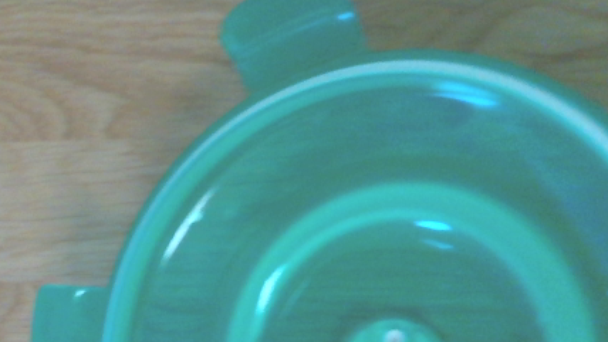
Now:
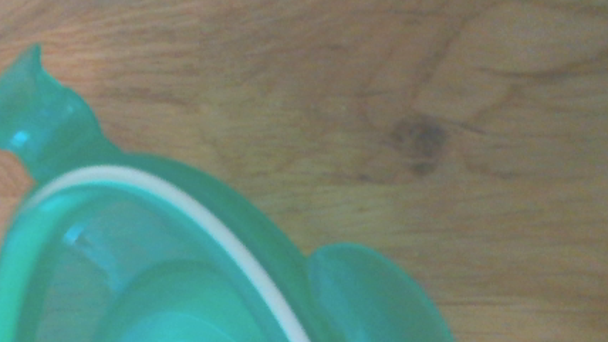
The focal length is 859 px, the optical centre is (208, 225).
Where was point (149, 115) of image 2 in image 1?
[192, 72]
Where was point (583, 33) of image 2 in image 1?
[596, 29]
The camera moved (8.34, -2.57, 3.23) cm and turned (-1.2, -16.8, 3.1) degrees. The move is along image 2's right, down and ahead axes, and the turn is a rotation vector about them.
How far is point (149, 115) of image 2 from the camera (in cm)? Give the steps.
Match in image 1: (192, 72)
Lens distortion: small
With the camera's turn undone = (192, 72) rotated by (1.2, 16.8, -3.1) degrees = (441, 41)
Shift in x = 441 − 149 = 292 px
Pixels from centre = 441 − 208 = 233 px
Depth = (focal length × move right − pixels from centre × move ahead) / shift = (859 × 8.34 − 233 × 3.23) / 292 = (7164.06 − 752.59) / 292 = 6411.47 / 292 = 22.0 cm
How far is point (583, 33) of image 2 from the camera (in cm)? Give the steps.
Match in image 1: (596, 29)
Lens distortion: small
With the camera's turn undone = (596, 29) rotated by (1.2, 16.8, -3.1) degrees = (946, -66)
Shift in x = 946 − 583 = 363 px
Pixels from centre = 946 − 208 = 738 px
Depth = (focal length × move right − pixels from centre × move ahead) / shift = (859 × 8.34 − 738 × 3.23) / 363 = (7164.06 − 2383.74) / 363 = 4780.32 / 363 = 13.2 cm
